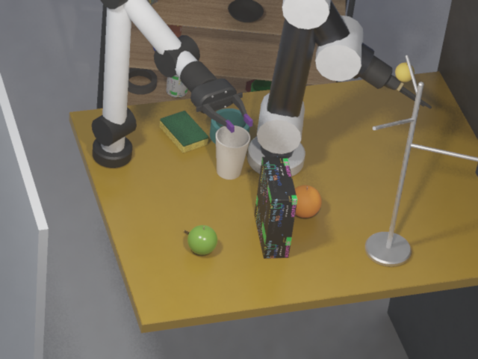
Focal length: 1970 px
Prompt: Along the viewing direction, how far away is the ball @ (403, 72) in metres? Just the number.
Response: 4.32

Prompt: Which one's further back, the cup @ (231, 151) or point (364, 355)?
Response: point (364, 355)

Prompt: The sponge @ (184, 131) — depth in metres? Just the number.
Response: 4.80

Prompt: what is distance of the box @ (275, 207) to the camera
(in metres) Just the number.
Response: 4.42

Prompt: please estimate depth for point (328, 176)
(in metres) Just the number.
Response: 4.76

